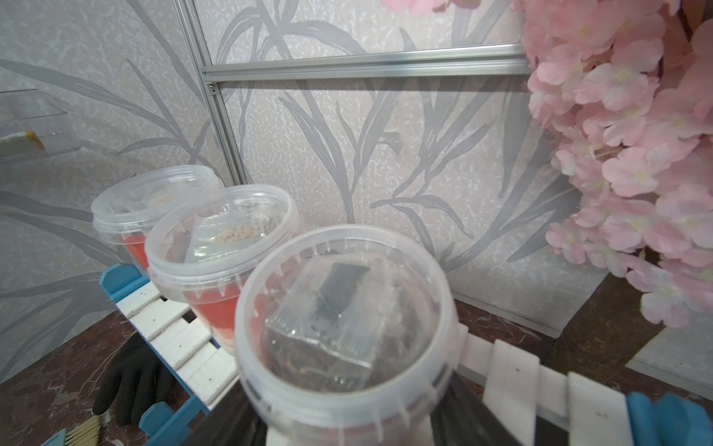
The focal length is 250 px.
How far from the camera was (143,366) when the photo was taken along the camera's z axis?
41.0 cm

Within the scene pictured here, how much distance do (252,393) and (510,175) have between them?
0.439 m

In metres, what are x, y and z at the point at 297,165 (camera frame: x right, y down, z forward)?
(-0.129, -0.139, 0.631)

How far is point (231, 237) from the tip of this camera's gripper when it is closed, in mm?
73

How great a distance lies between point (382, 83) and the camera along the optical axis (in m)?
0.427

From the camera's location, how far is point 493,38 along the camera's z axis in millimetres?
321

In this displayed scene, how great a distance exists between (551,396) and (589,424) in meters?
0.013

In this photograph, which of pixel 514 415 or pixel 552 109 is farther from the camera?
pixel 552 109

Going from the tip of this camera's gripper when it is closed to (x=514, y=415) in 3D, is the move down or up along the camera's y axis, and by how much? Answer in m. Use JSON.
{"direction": "down", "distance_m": 0.025}

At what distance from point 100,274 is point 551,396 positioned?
797mm

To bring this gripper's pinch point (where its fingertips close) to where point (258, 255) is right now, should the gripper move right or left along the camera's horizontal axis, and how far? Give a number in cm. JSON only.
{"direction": "left", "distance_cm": 3.7}

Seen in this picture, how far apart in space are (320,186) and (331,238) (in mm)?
531

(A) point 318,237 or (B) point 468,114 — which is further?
(B) point 468,114

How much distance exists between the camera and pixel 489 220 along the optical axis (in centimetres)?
43.5

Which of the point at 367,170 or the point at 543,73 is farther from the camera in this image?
the point at 367,170

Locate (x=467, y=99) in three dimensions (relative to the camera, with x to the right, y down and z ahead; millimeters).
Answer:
(177, -174, 371)

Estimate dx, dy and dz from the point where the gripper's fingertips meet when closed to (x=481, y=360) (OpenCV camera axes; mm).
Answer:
(67, 14, 32)

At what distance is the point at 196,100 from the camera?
2.100ft

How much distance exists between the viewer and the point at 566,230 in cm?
23.6

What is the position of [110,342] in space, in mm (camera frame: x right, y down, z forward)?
(-458, 211, 480)

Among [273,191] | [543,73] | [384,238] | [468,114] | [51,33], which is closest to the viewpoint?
[384,238]

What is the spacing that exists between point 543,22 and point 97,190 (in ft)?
2.511

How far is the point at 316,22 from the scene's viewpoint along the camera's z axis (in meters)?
0.436

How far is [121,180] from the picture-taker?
56.0 cm

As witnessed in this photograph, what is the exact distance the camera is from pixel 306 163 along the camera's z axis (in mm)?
610

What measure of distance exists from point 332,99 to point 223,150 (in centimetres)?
39.7

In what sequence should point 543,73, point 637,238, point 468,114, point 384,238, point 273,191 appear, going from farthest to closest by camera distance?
point 468,114 → point 543,73 → point 637,238 → point 273,191 → point 384,238
